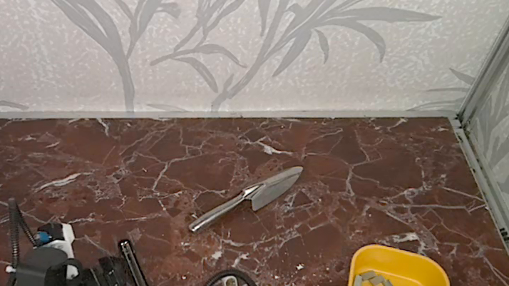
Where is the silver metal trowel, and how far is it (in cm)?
(261, 193), 108.1 cm
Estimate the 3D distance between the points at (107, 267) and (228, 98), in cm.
58.5
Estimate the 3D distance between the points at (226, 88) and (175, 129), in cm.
15.2
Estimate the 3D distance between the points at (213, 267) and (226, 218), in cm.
10.9
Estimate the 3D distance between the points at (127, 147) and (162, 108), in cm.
14.7
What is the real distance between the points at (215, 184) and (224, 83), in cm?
25.2
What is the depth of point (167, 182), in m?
1.12
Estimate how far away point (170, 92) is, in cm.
123.3
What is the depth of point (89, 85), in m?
1.22
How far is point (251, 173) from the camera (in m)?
1.14
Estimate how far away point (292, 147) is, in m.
1.19
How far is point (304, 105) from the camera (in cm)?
126.8
